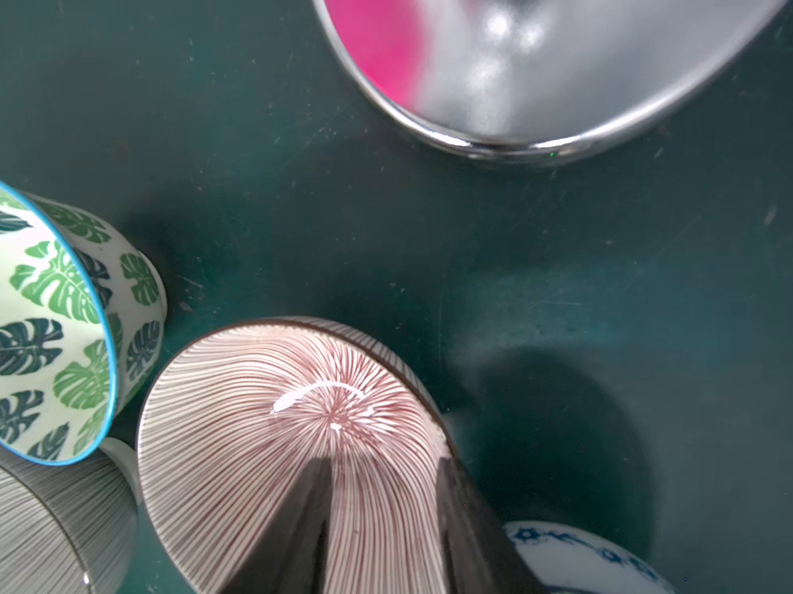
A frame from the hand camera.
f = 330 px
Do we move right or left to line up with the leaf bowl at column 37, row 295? left
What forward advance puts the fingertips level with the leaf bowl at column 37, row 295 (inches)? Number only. 3.9
